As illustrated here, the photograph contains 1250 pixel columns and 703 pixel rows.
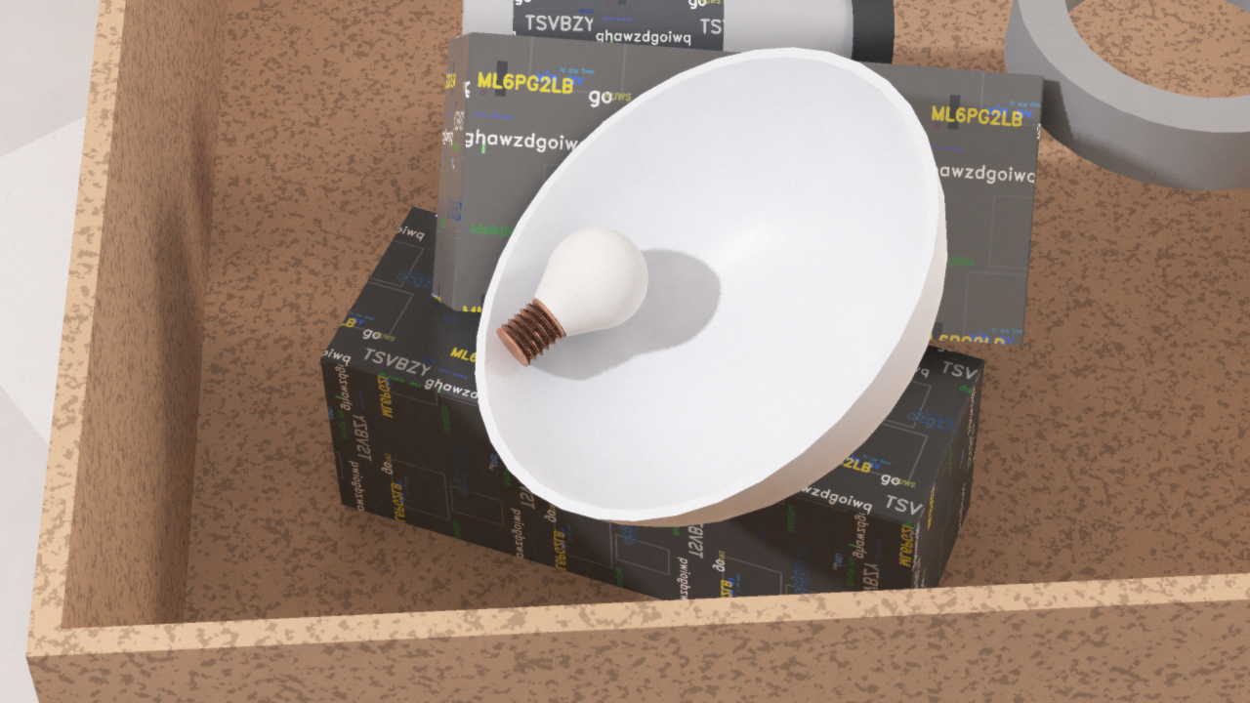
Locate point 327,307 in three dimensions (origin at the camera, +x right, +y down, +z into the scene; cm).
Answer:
(-9.9, -1.5, 99.3)

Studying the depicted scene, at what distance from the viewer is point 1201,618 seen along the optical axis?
702 millimetres

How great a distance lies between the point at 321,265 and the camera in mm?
1006

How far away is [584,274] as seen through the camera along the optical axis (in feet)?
2.652

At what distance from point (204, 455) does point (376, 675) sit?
0.261m

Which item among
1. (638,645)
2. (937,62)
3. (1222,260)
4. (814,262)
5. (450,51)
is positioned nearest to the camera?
(638,645)

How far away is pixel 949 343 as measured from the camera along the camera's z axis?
3.203 feet

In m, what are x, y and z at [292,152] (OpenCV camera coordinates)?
(-0.117, -0.070, 1.042)

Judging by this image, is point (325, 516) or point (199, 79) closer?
point (325, 516)

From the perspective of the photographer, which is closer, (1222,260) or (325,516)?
(325,516)

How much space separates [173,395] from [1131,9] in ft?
1.287

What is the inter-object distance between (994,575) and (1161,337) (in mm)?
116

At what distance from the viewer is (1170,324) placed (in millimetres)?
980

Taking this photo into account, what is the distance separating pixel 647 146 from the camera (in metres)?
0.838

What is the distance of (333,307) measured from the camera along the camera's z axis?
39.08 inches

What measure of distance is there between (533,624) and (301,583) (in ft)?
0.764

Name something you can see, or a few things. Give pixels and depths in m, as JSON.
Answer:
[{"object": "bulb", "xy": [579, 292], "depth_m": 0.809}]

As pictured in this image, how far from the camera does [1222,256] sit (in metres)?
1.000
